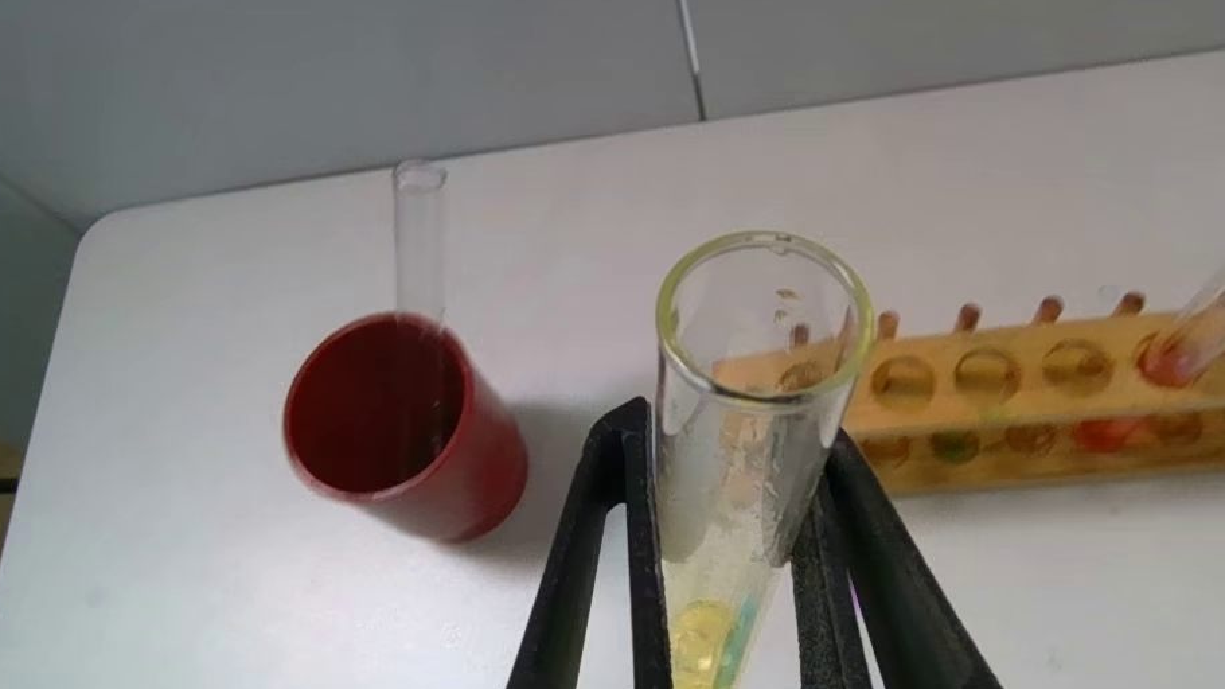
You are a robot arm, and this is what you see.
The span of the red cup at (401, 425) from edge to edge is 109 millimeters.
